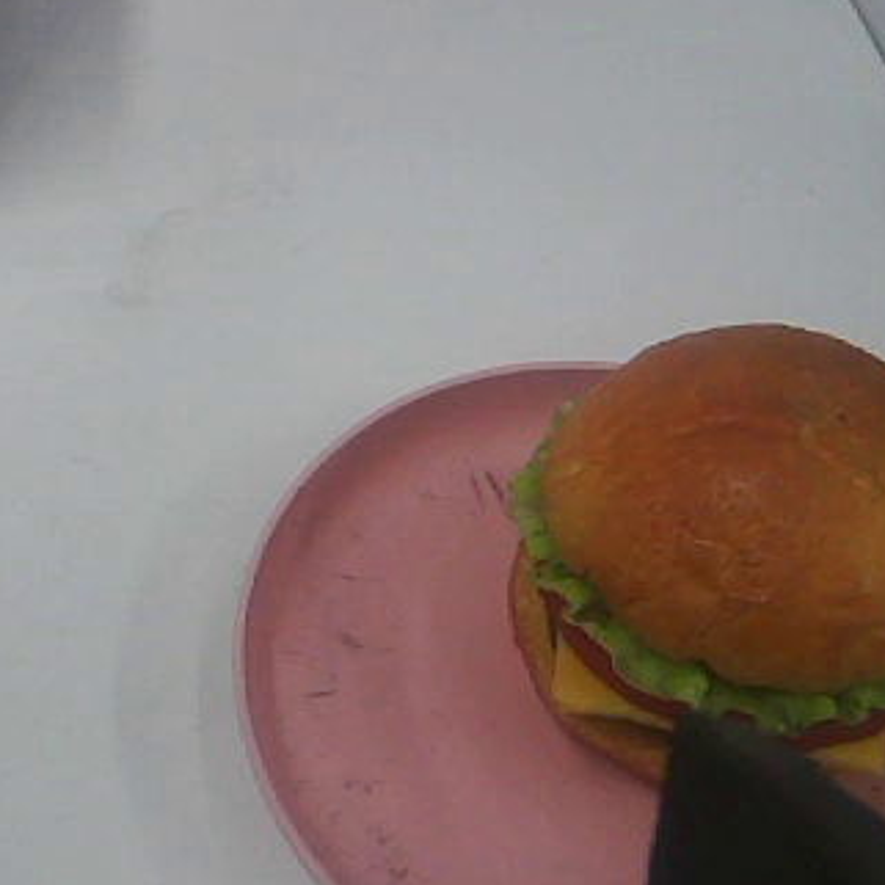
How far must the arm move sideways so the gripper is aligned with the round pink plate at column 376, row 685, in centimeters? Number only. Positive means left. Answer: -4
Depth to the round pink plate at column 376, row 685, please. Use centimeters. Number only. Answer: 39
